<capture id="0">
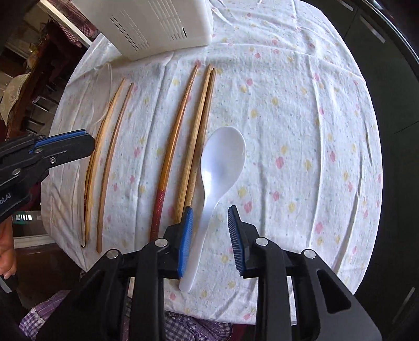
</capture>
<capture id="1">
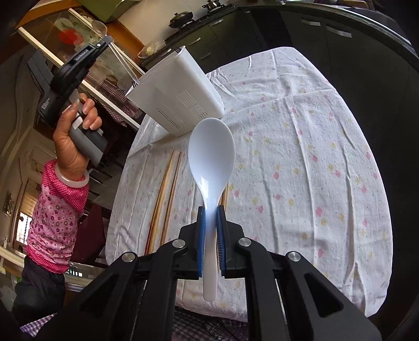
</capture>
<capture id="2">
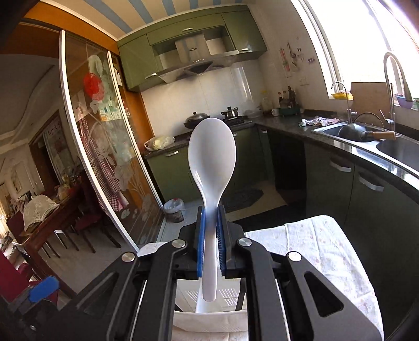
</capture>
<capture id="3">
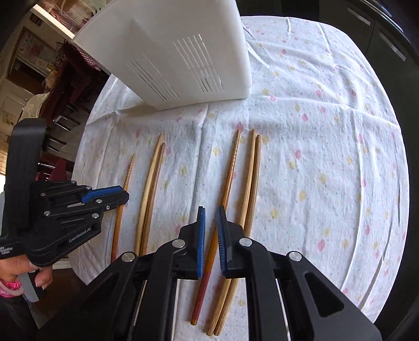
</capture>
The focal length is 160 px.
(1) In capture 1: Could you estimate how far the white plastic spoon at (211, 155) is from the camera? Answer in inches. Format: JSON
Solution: {"result_in": 5.5}
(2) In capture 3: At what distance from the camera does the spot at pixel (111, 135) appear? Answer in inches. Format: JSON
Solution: {"result_in": 9.4}
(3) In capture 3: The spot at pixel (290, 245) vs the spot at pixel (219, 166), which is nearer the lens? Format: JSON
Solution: {"result": "spot at pixel (290, 245)"}
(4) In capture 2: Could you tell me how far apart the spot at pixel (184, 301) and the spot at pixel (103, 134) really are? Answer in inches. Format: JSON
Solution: {"result_in": 51.4}
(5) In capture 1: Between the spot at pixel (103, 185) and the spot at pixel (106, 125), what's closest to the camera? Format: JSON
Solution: {"result": "spot at pixel (106, 125)"}
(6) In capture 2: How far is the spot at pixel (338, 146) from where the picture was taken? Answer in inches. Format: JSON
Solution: {"result_in": 20.0}
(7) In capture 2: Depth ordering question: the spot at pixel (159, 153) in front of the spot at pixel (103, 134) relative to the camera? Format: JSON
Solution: {"result": false}
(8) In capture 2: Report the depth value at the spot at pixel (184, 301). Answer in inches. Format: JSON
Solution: {"result_in": 10.4}
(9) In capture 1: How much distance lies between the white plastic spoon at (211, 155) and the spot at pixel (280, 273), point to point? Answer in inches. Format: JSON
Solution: {"result_in": 4.2}
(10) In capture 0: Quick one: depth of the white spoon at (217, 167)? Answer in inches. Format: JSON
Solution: {"result_in": 5.5}
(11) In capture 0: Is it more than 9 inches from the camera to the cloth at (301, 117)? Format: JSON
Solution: {"result": false}
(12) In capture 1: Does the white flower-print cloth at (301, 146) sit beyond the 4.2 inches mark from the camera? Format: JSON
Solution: {"result": true}
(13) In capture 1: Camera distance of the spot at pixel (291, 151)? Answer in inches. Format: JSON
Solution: {"result_in": 8.1}
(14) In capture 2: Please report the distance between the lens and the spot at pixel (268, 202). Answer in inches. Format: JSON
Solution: {"result_in": 63.4}
